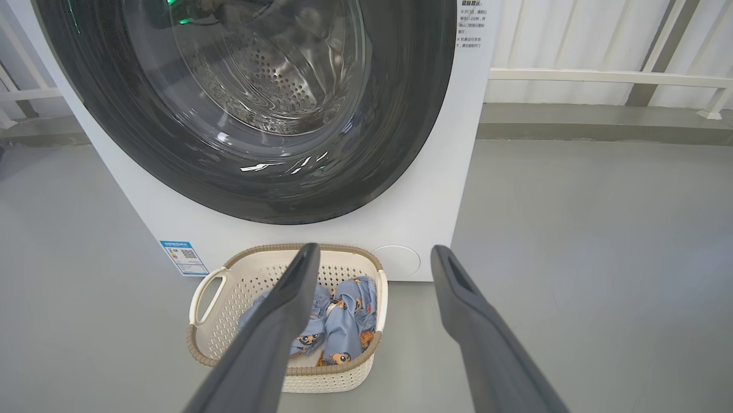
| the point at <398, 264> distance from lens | 56.0 cm |
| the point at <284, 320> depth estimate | 7.4 cm |
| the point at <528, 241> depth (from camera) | 70.1 cm |
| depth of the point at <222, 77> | 39.3 cm |
